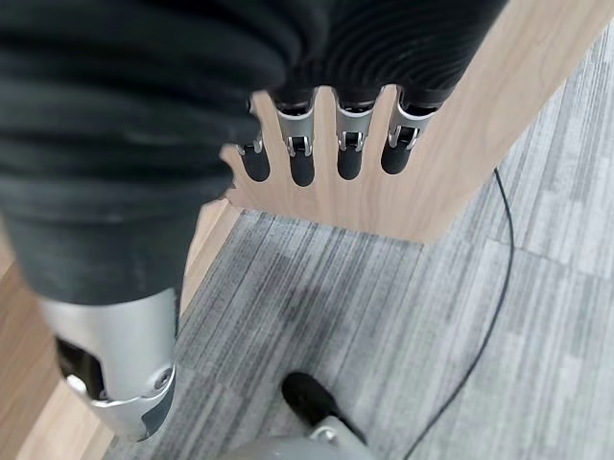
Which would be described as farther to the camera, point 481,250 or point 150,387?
point 481,250

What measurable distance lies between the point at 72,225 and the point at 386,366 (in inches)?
24.32

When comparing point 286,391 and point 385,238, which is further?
point 385,238

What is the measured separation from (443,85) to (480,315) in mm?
623

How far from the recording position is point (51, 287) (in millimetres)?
52

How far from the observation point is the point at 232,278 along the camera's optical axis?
0.657m

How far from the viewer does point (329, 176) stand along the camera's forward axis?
0.448 meters

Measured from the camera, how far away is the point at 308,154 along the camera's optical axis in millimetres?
160

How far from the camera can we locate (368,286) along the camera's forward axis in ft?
2.040

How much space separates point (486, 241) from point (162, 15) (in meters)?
0.717

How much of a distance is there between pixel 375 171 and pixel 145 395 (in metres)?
0.382

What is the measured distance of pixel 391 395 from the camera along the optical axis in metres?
0.562

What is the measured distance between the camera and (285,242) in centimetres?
66.6

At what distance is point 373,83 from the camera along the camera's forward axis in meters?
0.076

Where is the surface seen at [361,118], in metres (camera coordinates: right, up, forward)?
(0.028, 0.051, 0.122)

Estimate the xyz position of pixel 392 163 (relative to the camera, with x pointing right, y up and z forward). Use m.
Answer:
(0.052, 0.042, 0.158)

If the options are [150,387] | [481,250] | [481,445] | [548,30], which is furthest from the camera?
[481,250]

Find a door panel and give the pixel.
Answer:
(479, 114)
